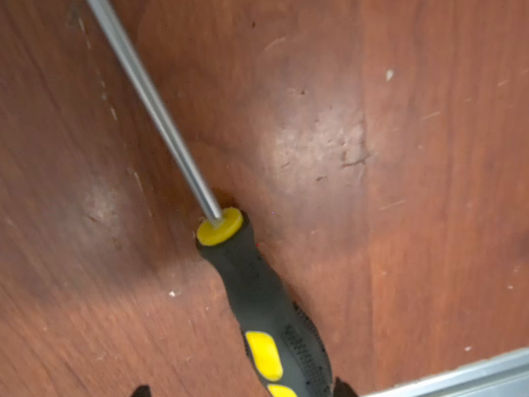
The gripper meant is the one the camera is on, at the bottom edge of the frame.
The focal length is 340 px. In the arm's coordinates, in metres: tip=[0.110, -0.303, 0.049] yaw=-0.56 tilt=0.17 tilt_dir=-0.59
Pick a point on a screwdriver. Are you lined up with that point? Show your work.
Screwdriver: at (281, 337)
Where the gripper would land: (238, 332)
Error right in the image ≈ 0.013 m
Error up in the image ≈ 0.000 m
Image right, in the arm's axes = (cos(yaw), sin(yaw)) = (cos(-0.56), sin(-0.56)) = (0.847, -0.531)
Image up, in the arm's axes = (-sin(yaw), cos(yaw)) = (0.531, 0.847)
Move = error right × image right + error up × image up = 0.013 × (0.847, -0.531) + 0.000 × (0.531, 0.847) = (0.011, -0.007) m
New position = tip + move = (0.110, -0.303) + (0.011, -0.007) = (0.121, -0.310) m
Distance to move = √(0.011² + (-0.007)²) = 0.013 m
Lined up (within 0.02 m)? 0.013 < 0.02, so yes
